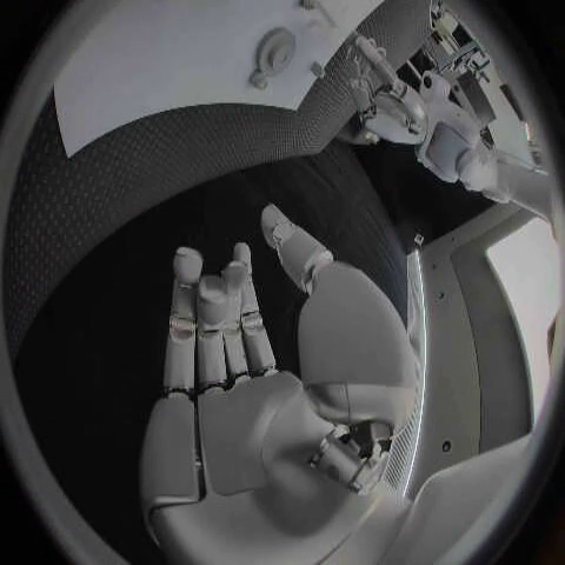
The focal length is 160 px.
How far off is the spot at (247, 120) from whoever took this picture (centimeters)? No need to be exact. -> 22 cm
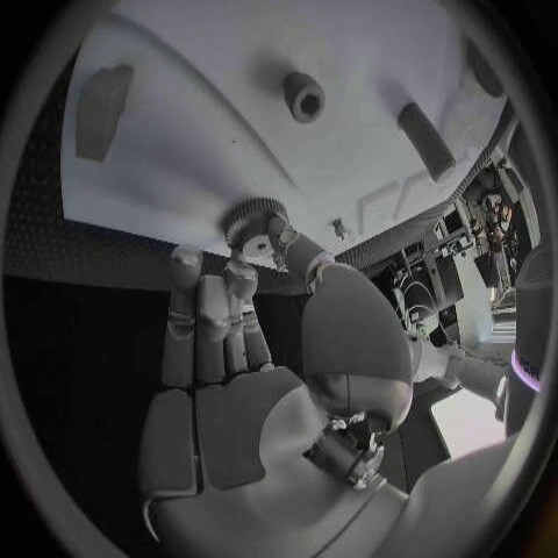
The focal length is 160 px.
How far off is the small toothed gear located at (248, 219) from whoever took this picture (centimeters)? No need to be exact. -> 12 cm
